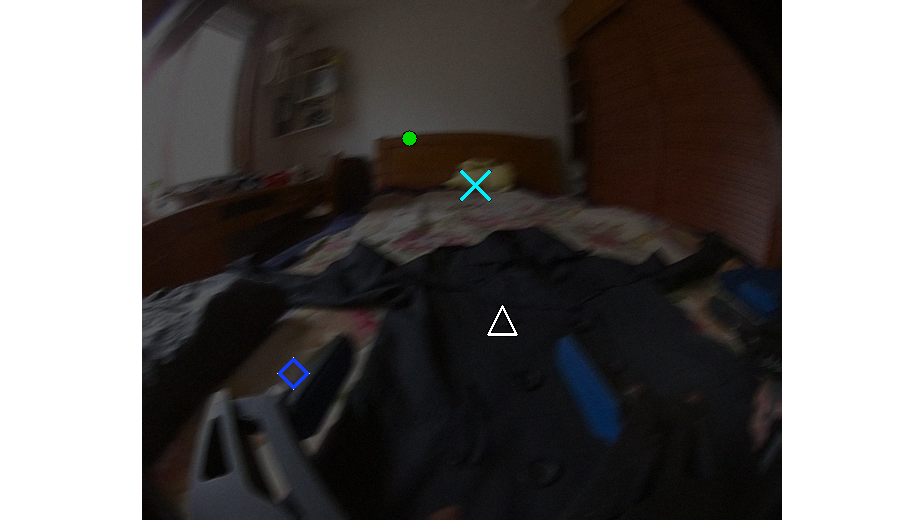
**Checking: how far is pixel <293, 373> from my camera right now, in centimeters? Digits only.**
20

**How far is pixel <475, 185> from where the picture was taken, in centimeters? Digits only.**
152

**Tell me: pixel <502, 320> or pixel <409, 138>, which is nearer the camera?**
pixel <502, 320>

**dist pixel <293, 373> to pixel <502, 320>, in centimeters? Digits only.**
26

